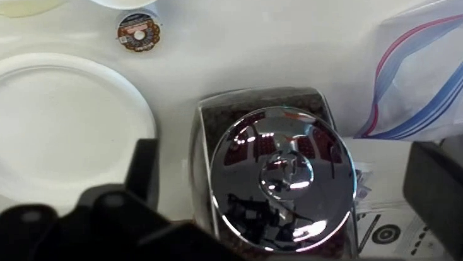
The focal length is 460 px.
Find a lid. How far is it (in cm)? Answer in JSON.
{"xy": [281, 168], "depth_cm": 41.4}
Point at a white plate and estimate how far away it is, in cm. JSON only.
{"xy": [54, 117], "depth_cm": 53.1}
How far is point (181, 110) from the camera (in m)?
0.544
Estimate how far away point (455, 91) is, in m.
0.446
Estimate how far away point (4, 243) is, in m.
0.098
